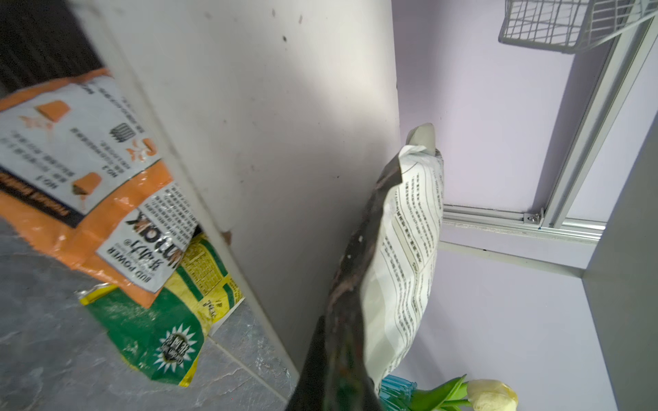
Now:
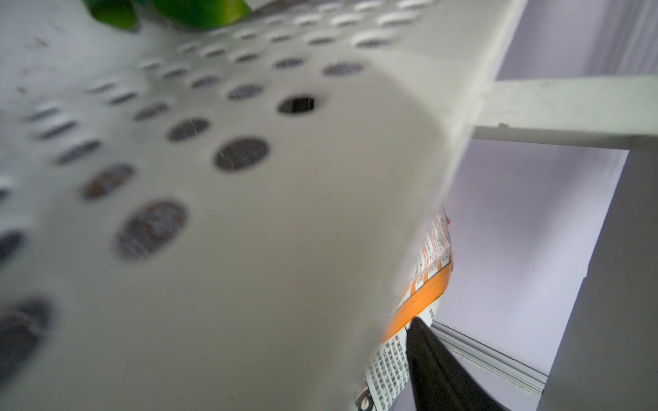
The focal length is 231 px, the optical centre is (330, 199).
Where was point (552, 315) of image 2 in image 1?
[459, 152]
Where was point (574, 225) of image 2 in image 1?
[448, 53]
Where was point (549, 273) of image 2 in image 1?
[446, 113]
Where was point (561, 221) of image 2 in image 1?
[436, 53]
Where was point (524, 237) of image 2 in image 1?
[415, 85]
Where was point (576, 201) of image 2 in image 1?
[440, 24]
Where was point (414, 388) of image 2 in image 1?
on the gripper
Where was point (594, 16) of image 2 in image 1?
out of view
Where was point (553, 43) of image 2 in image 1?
out of view
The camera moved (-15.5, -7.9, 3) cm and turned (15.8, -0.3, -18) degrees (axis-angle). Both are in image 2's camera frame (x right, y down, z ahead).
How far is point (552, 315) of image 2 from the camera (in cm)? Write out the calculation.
Match in image 1: (459, 152)
Lens distortion: small, but non-square pixels can throw off triangulation
Depth ≈ 42.8 cm
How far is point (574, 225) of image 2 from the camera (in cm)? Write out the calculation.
Match in image 1: (448, 53)
Lens distortion: small, but non-square pixels can throw off triangulation
Depth ≈ 35.3 cm
